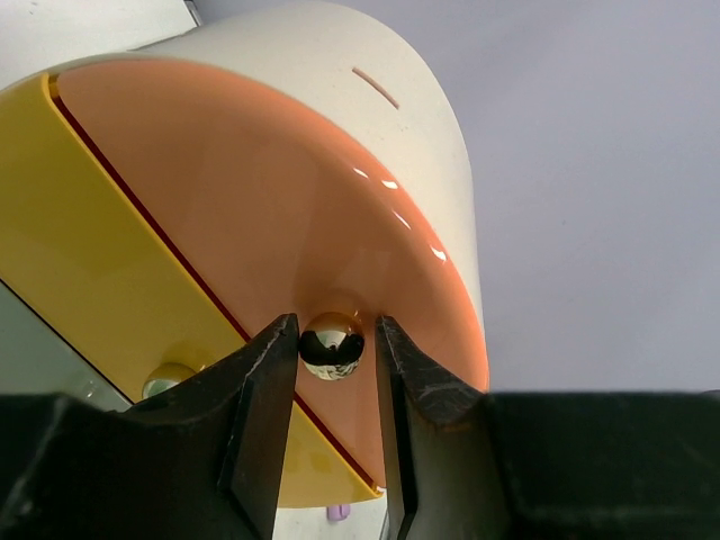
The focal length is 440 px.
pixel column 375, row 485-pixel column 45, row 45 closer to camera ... pixel column 375, row 485
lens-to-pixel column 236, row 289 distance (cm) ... 15
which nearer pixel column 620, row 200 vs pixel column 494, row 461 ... pixel column 494, row 461
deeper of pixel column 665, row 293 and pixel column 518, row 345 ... pixel column 518, row 345
